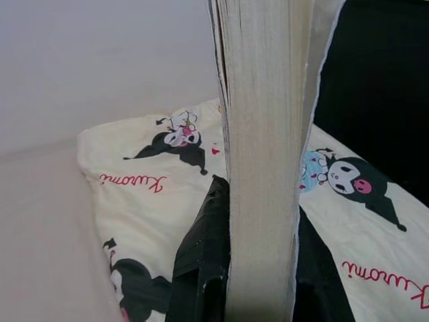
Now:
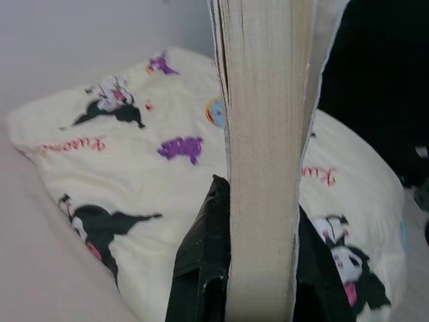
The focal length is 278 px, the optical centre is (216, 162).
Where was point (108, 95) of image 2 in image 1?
[177, 130]
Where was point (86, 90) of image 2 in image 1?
[157, 121]
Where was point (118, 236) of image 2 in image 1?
[156, 313]
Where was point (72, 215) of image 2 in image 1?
[113, 265]
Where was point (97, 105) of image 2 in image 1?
[164, 139]
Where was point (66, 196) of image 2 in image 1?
[112, 242]
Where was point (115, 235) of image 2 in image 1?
[152, 312]
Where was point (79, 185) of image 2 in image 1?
[128, 231]
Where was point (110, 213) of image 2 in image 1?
[153, 277]
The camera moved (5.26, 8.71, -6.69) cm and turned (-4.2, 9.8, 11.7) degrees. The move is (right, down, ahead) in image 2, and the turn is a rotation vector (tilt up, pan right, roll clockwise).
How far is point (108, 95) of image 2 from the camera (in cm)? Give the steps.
In image 1: (177, 130)
Lens distortion: small
Without the rotation = (177, 130) rotated by (4.2, -9.8, -11.7) degrees = (118, 122)
Disparity in y = 122 − 95 = 27 px
Pixels from centre = 122 − 162 = -40 px
Depth = (focal length × move down − pixels from centre × move ahead) ÷ disparity = (278 × 8.71 − (-40) × (-6.69)) ÷ 27 = (2421.38 − 267.6) ÷ 27 = 2153.78 ÷ 27 = 79.8 cm
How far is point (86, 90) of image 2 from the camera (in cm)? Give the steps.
In image 1: (157, 121)
Lens distortion: small
Without the rotation = (157, 121) rotated by (4.2, -9.8, -11.7) degrees = (94, 116)
Disparity in y = 116 − 90 = 26 px
Pixels from centre = 116 − 162 = -46 px
Depth = (focal length × move down − pixels from centre × move ahead) ÷ disparity = (278 × 8.71 − (-46) × (-6.69)) ÷ 26 = (2421.38 − 307.74) ÷ 26 = 2113.64 ÷ 26 = 81.3 cm
